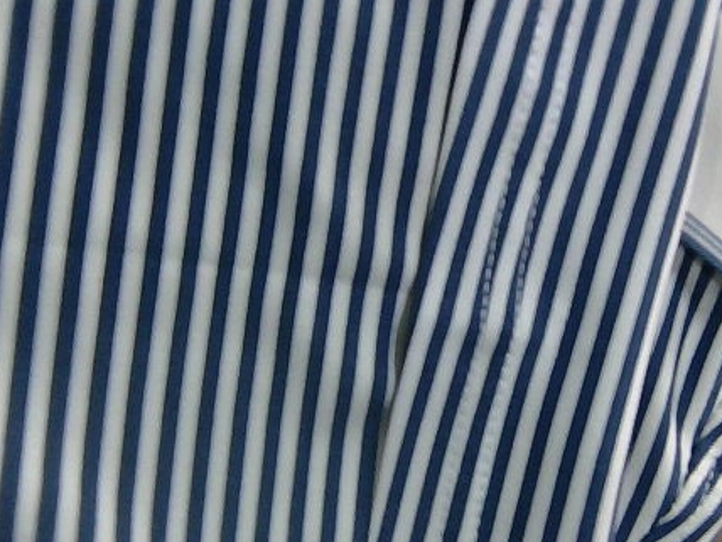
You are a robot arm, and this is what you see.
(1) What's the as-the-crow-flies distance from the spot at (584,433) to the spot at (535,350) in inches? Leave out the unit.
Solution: 0.7
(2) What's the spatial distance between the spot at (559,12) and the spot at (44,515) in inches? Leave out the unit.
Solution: 5.1
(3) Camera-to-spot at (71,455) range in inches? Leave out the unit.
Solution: 5.5
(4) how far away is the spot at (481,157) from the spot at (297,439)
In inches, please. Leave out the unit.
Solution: 2.5
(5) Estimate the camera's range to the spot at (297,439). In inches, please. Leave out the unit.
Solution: 5.8
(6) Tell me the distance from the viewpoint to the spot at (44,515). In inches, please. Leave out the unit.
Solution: 5.4
